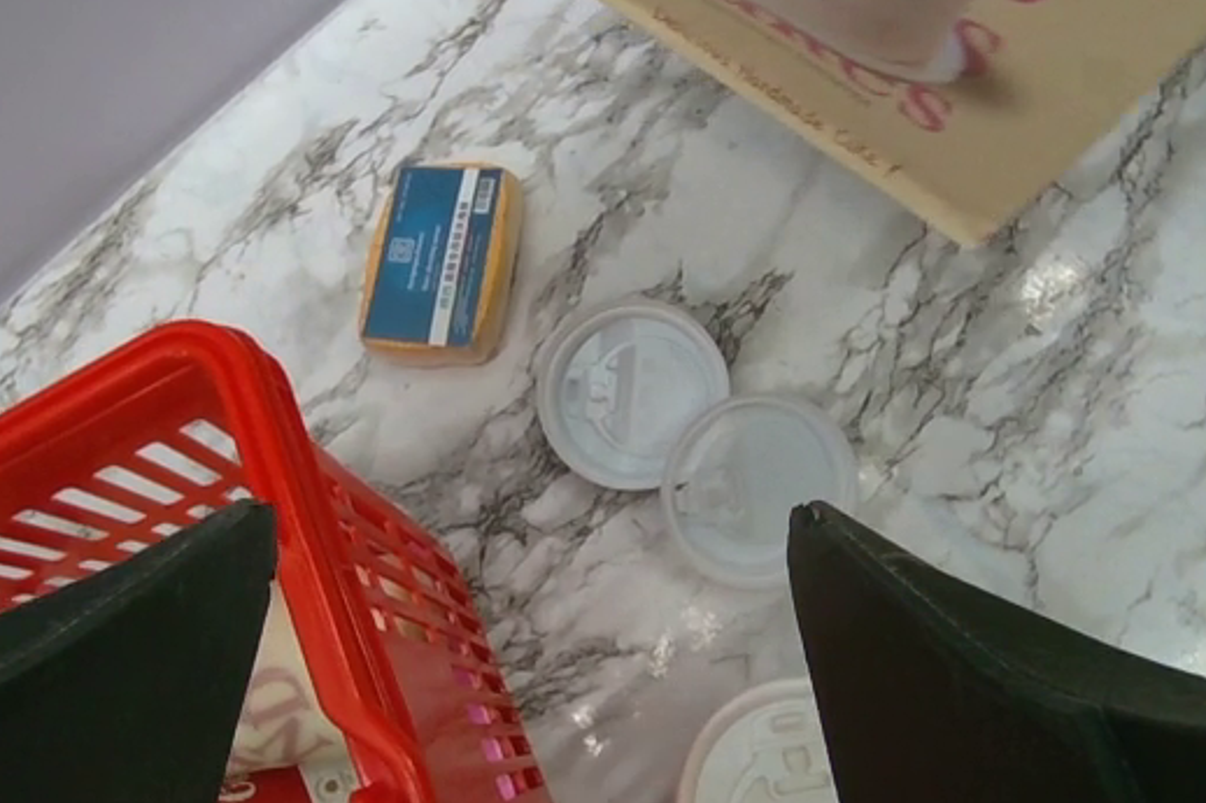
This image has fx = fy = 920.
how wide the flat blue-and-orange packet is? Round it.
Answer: 3 inches
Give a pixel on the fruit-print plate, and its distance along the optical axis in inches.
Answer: not in view
